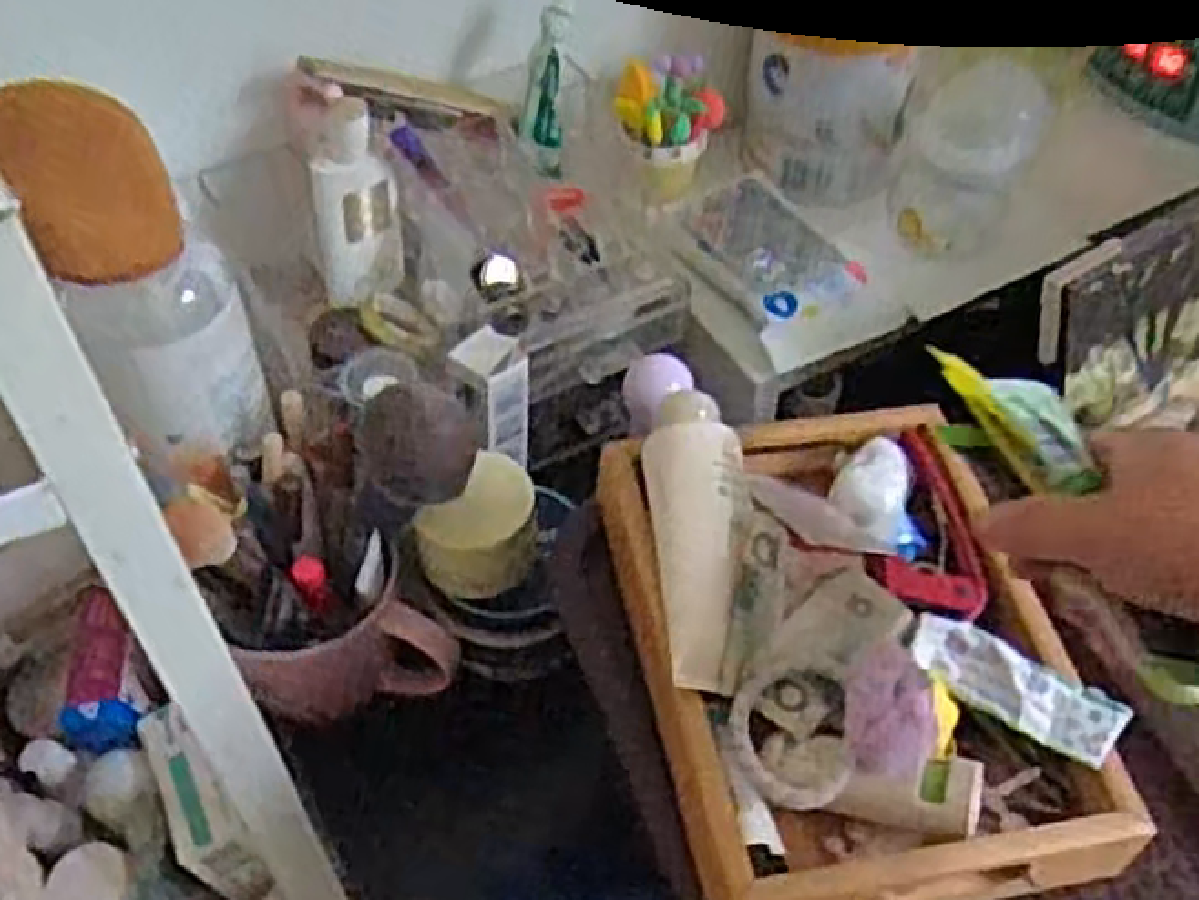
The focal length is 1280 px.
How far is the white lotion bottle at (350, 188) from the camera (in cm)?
66.9
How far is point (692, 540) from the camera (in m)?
0.47
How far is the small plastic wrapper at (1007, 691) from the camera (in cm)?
46.8
